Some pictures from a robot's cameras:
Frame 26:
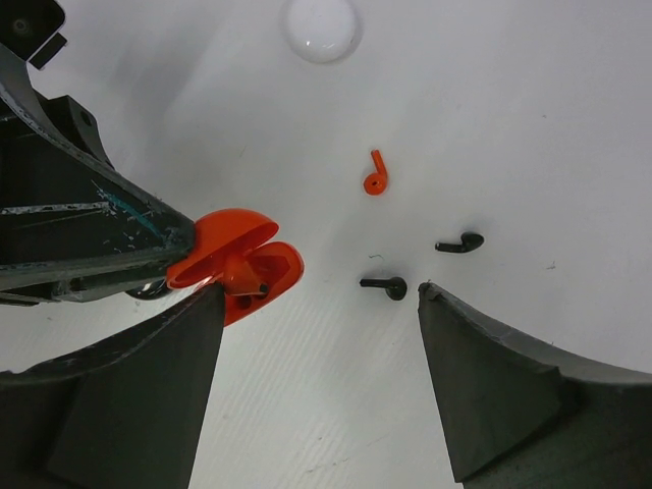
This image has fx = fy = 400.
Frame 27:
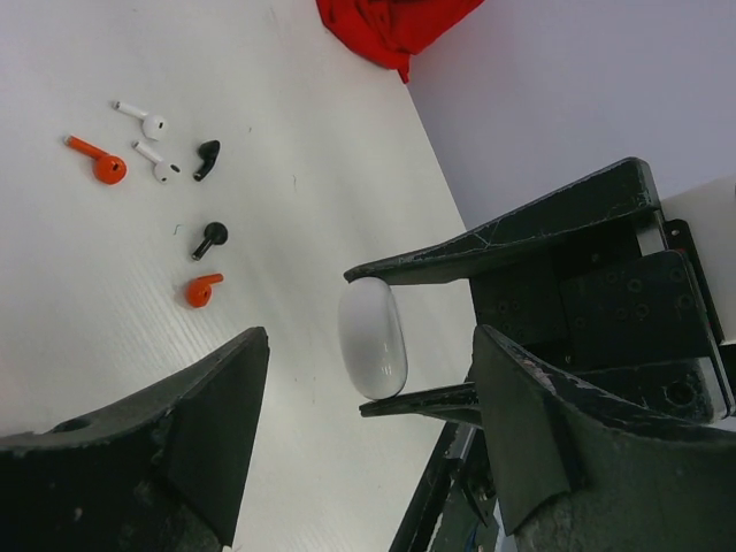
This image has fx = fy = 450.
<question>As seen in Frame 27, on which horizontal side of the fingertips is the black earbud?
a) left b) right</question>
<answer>a</answer>
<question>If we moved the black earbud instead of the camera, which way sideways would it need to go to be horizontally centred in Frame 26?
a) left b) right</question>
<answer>a</answer>
